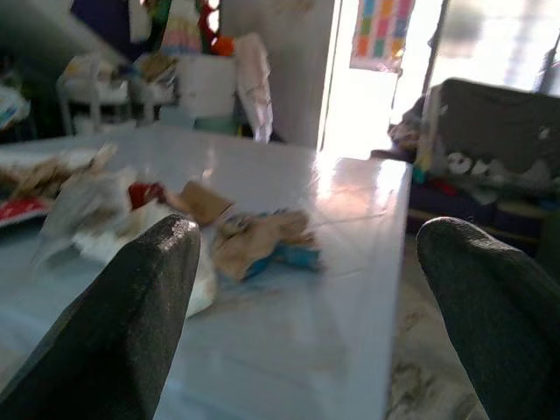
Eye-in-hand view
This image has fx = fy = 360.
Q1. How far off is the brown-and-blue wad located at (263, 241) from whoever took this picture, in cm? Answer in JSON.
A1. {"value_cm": 31.6}

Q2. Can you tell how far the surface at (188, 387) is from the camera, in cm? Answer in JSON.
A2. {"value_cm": 20.7}

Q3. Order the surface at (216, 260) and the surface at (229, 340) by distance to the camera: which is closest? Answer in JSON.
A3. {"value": "surface at (229, 340)"}

